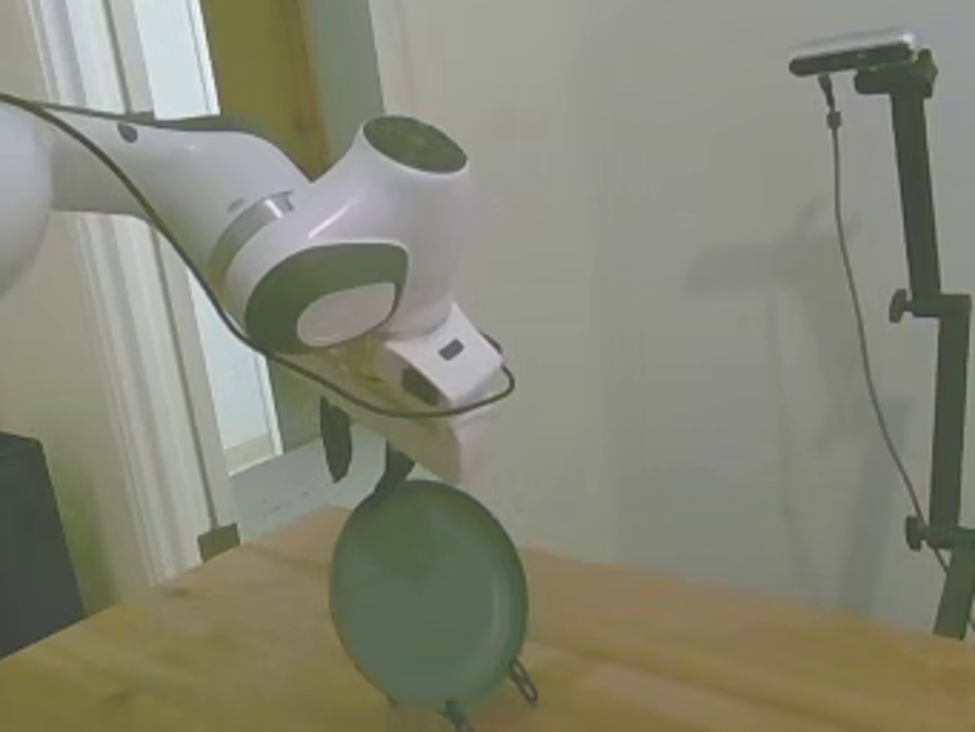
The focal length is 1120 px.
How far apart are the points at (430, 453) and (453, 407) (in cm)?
7.2
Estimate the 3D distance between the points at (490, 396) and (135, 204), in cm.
27.7
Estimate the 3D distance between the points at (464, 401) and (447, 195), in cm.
15.3
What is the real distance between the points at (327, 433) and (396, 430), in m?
0.095
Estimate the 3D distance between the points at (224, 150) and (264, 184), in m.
0.042
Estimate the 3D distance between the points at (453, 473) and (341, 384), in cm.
11.3
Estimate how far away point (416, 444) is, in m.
0.838
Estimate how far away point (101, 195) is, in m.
0.676
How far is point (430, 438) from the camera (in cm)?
82.4
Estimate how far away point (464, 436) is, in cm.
79.7
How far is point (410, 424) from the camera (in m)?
0.831
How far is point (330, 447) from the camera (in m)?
0.925
